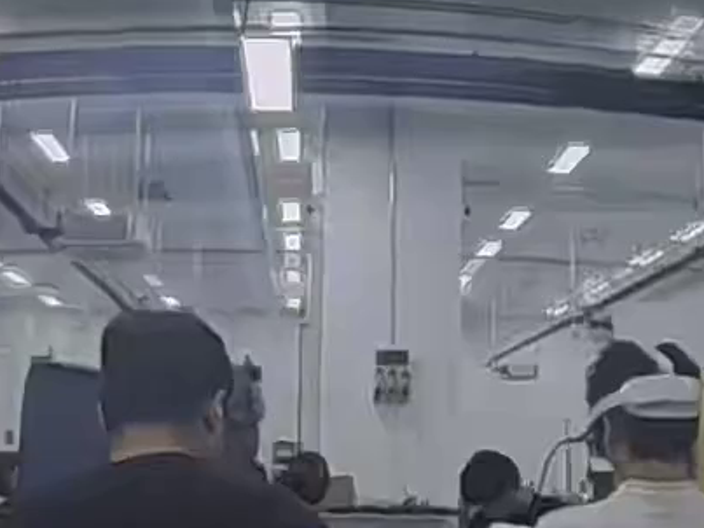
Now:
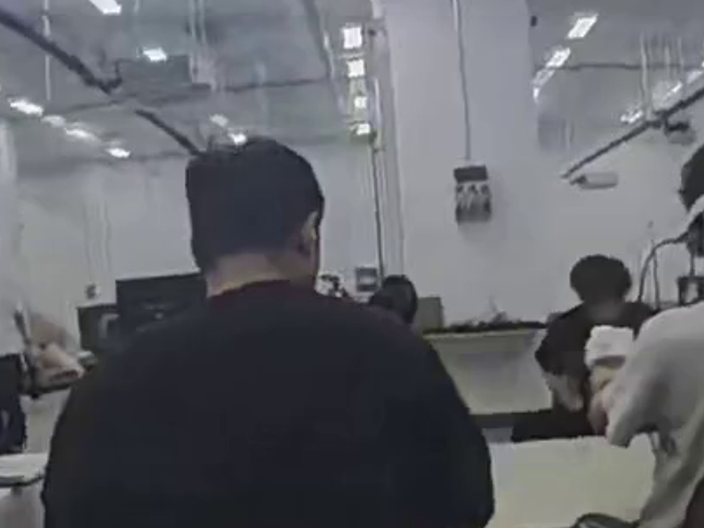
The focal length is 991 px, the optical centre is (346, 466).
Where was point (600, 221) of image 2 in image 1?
[517, 410]
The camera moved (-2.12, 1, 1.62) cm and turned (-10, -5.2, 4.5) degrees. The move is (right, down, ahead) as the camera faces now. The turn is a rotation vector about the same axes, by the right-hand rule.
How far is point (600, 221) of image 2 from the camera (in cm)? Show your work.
Same point in image 1: (517, 410)
Lens distortion: too large to triangulate
Depth ≈ 711.1 cm
